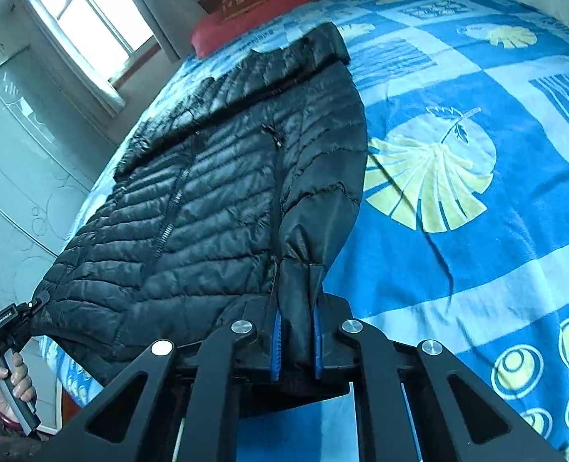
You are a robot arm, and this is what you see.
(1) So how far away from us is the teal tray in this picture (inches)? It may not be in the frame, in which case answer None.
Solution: None
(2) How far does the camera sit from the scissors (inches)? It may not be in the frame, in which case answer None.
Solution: None
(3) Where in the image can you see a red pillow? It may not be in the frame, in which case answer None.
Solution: (x=252, y=12)
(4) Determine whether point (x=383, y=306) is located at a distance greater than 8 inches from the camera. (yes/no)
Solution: no
